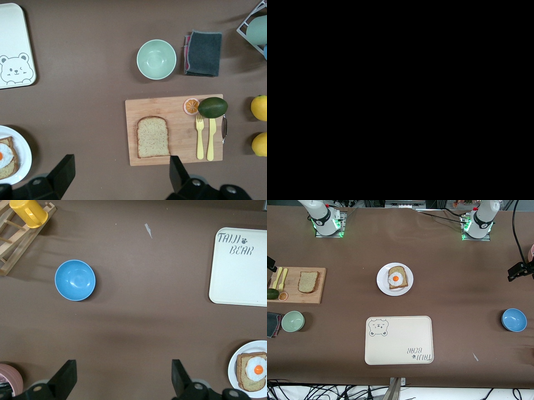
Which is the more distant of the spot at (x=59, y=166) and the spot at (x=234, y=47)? spot at (x=234, y=47)
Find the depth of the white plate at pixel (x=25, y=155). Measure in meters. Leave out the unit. 0.570
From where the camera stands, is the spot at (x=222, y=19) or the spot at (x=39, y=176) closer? spot at (x=222, y=19)
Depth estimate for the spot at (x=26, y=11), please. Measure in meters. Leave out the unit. 0.532
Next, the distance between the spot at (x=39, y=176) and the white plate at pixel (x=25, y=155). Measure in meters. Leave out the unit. 0.101
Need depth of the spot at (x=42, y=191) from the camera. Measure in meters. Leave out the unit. 0.096
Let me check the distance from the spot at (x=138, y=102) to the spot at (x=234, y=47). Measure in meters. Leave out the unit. 0.365
